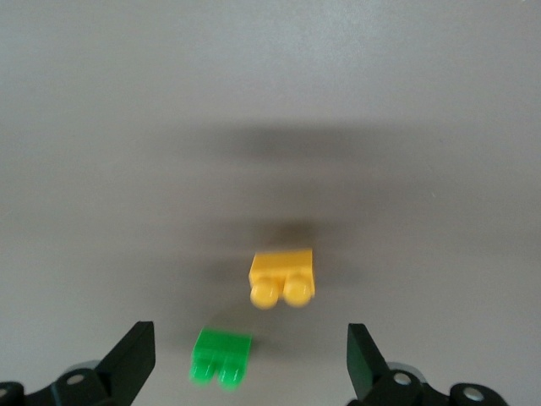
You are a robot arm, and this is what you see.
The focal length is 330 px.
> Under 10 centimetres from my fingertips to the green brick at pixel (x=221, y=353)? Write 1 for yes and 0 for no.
0
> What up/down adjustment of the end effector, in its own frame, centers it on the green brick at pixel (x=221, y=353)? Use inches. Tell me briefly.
Move 4.7 inches down.
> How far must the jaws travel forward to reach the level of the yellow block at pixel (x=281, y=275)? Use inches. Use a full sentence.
Counting only the direction the gripper points, the yellow block at pixel (x=281, y=275) is ahead of the jaw tips by 5.9 inches.
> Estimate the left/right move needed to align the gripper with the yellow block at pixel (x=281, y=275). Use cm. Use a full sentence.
With respect to the gripper tips, the lateral displacement of the yellow block at pixel (x=281, y=275) is 1.8 centimetres to the right.
